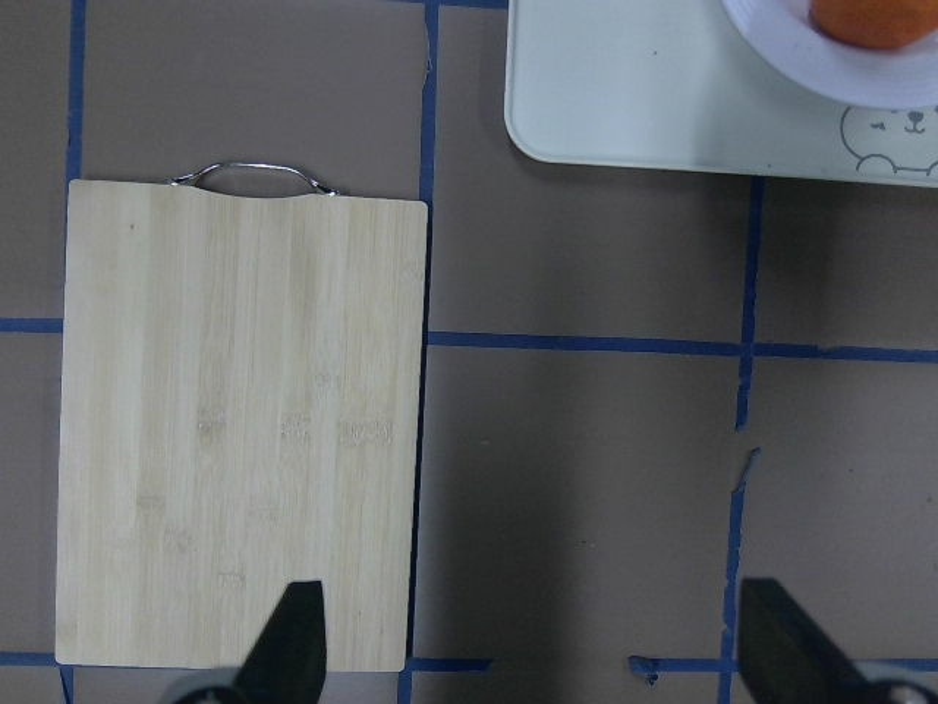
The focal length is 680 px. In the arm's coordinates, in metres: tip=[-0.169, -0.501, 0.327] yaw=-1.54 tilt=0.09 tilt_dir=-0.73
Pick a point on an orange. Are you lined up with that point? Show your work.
Orange: pixel (861, 22)
Spot straight below the gripper: (462, 415)
Gap right in the image ≈ 0.253 m
Gap up in the image ≈ 0.252 m
Image right, in the arm's axes = (cos(yaw), sin(yaw)) = (cos(-1.54), sin(-1.54)) = (0.031, -1.000)
Image up, in the arm's axes = (-sin(yaw), cos(yaw)) = (1.000, 0.031)
Move = gap right * image right + gap up * image up = 0.253 * (0.031, -1.000) + 0.252 * (1.000, 0.031) = (0.260, -0.245) m
New position = tip + move = (-0.169, -0.501) + (0.260, -0.245) = (0.091, -0.746) m
Length of the move = sqrt(0.260^2 + (-0.245)^2) = 0.357 m
Lined up (within 0.02 m)? 0.357 >= 0.02, so no
